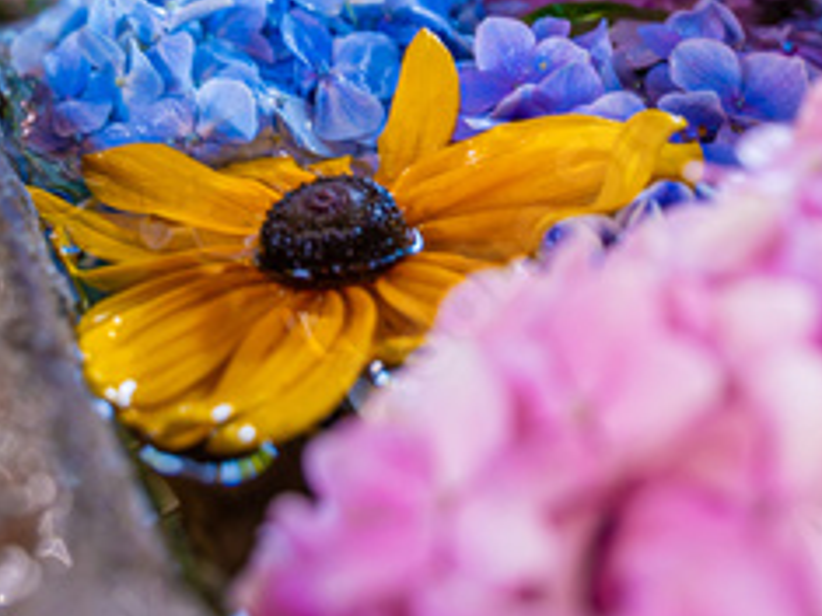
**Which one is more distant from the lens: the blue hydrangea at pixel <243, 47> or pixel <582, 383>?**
The blue hydrangea at pixel <243, 47> is more distant.

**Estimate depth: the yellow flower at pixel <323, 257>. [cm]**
Depth: 46.8 cm.

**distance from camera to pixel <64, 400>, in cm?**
Roughly 40.3 cm from the viewpoint.

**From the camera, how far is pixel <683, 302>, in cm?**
It's about 35.8 cm away.

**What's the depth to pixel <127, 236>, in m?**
The camera is 0.490 m from pixel <127, 236>.

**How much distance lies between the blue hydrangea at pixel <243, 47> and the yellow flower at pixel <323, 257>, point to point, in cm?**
About 8.1 cm.

